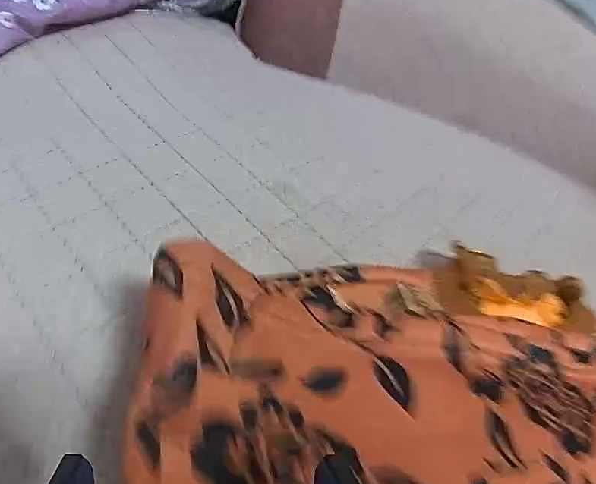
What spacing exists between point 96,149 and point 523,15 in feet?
1.79

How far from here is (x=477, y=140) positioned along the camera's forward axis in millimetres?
521

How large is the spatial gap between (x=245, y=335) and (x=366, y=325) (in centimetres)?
6.7

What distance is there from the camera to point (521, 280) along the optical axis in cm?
29.5

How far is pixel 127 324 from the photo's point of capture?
0.19m

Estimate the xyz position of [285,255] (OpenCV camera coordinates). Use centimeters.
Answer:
(-0.7, 0.7, 25.8)

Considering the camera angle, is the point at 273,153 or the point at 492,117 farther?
the point at 492,117

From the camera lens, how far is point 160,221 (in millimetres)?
248

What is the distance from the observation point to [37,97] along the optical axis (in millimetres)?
309

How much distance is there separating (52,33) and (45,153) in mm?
204

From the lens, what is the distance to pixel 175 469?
4.82 inches

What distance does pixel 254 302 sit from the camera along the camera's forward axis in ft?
0.64

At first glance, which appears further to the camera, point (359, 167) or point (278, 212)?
point (359, 167)

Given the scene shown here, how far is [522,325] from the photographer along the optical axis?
261 mm

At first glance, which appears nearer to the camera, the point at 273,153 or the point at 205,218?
the point at 205,218

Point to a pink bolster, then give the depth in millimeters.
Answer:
(467, 35), 494 millimeters

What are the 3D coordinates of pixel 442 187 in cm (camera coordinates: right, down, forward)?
(12.4, -5.0, 38.8)

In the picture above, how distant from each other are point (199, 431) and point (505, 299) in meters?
0.21
